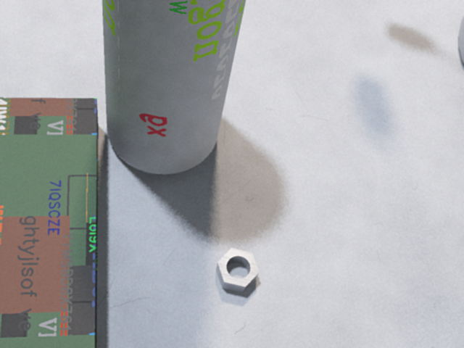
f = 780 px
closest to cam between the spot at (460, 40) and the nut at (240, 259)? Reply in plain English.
The nearer one is the nut at (240, 259).

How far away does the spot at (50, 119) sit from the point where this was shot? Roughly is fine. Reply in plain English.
Its depth is about 0.34 m.

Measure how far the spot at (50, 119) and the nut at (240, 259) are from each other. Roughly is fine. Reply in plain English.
0.10 m

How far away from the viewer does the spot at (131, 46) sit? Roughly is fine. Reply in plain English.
Estimated at 0.28 m.

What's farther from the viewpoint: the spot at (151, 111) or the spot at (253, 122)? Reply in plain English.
The spot at (253, 122).

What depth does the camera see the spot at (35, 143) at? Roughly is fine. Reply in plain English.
Maybe 0.34 m.

